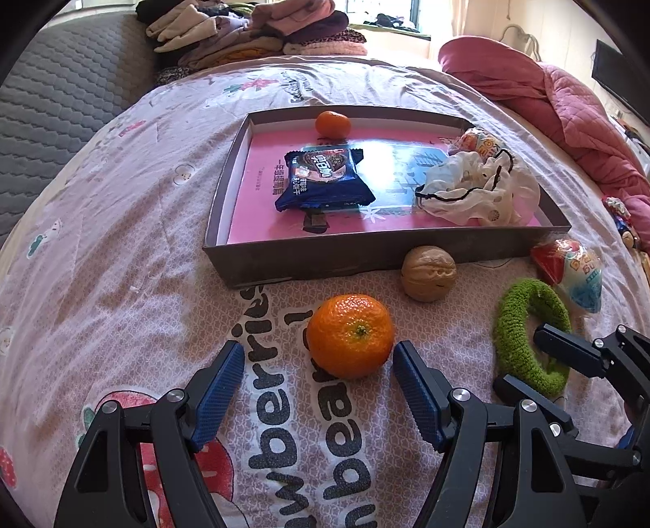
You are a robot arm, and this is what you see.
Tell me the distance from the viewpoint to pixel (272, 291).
14.2 cm.
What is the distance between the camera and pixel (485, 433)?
5.2 cm.
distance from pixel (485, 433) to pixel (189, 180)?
27.7 cm.
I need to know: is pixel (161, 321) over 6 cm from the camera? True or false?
True.
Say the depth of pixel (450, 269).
12.4 cm.
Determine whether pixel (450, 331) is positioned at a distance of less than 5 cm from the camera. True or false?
False.
